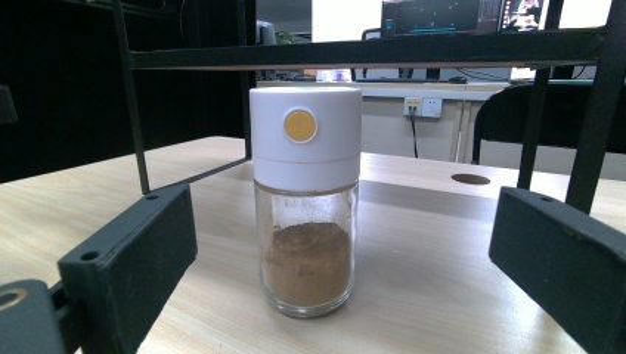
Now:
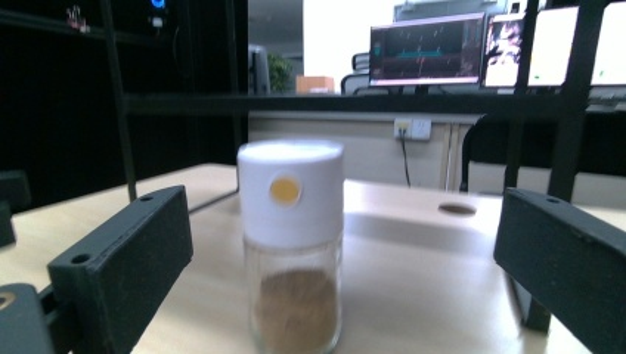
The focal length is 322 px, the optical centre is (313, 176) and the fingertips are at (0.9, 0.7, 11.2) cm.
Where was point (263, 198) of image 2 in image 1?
[276, 133]
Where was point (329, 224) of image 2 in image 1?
[346, 165]
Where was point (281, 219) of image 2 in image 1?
[295, 156]
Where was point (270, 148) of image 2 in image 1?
[283, 88]
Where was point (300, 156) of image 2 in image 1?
[316, 91]
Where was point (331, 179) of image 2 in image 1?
[348, 115]
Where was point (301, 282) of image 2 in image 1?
[315, 229]
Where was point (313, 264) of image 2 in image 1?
[327, 211]
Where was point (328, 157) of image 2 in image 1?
[346, 92]
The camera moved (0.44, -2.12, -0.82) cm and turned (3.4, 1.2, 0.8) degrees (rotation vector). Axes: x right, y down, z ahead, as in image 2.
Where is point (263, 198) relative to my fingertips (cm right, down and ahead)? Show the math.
In image 1: (276, 133)
Lens distortion: small
Corrected for the turn = (276, 133) rotated by (-3.4, -1.2, -0.8) degrees = (269, 153)
Parallax in y = 153 - 198 = -45 px
Pixels from centre = 153 - 176 = -23 px
Depth = (focal length * move down - pixels from centre * move ahead) / parallax = (322 * (-2.12) - (-23) * (-0.82)) / (-45) = (-682.64 - 18.86) / (-45) = -701.5 / (-45) = 15.6 cm
Right of the camera = (x - centre x) * depth / focal length = (263 - 313) * 15.6 / 322 = -2.4 cm
Down from the camera = (y - centre y) * depth / focal length = (198 - 176) * 15.6 / 322 = 1.1 cm
Offset = (right, down, depth) - fingertips = (-2.4, 1.1, 15.6) - (0.9, 0.7, 11.2) = (-3.3, 0.4, 4.4) cm
Between the fingers? no
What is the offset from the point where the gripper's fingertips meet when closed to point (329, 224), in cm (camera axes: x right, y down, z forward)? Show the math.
In image 1: (346, 165)
Lens distortion: small
Corrected for the turn = (346, 165) rotated by (-3.4, -1.2, -0.8) degrees = (339, 184)
Parallax in y = 184 - 224 = -40 px
Pixels from centre = 184 - 176 = 8 px
Depth = (focal length * move down - pixels from centre * move ahead) / parallax = (322 * (-2.12) - 8 * (-0.82)) / (-40) = (-682.64 - (-6.56)) / (-40) = -676.08 / (-40) = 16.9 cm
Right of the camera = (x - centre x) * depth / focal length = (329 - 313) * 16.9 / 322 = 0.8 cm
Down from the camera = (y - centre y) * depth / focal length = (224 - 176) * 16.9 / 322 = 2.5 cm
Offset = (right, down, depth) - fingertips = (0.8, 2.5, 16.9) - (0.9, 0.7, 11.2) = (-0.1, 1.8, 5.7) cm
Between the fingers? no
